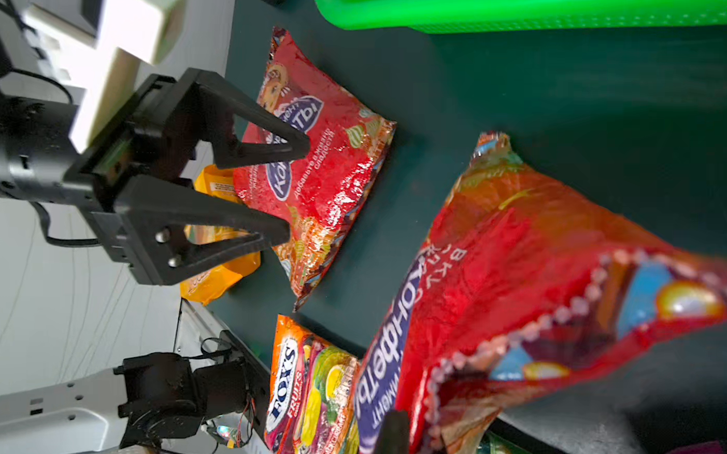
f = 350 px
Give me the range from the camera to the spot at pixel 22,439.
Roughly 33.8 cm.
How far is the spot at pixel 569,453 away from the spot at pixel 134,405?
Roughly 40.8 cm.
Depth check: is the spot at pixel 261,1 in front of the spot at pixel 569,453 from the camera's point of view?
No.
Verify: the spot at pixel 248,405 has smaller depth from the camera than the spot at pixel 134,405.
No.
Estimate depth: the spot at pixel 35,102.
Roughly 21.2 cm.
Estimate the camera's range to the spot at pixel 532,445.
Roughly 21.9 cm.
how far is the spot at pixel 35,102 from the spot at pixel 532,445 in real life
Roughly 35.4 cm.
